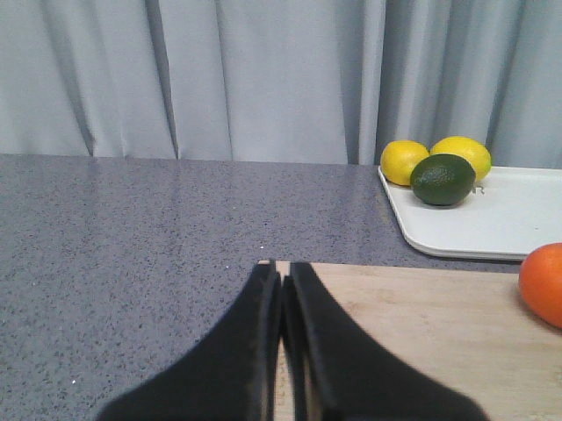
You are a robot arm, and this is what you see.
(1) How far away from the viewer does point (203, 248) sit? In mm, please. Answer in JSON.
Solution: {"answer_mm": 451}
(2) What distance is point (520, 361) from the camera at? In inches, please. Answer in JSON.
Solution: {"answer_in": 11.5}
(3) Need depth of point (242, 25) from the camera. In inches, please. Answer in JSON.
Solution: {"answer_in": 24.9}
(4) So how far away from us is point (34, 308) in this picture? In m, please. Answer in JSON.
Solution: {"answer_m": 0.357}
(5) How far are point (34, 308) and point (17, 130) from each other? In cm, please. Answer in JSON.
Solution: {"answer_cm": 44.2}
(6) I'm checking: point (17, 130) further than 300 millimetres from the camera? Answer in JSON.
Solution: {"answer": true}
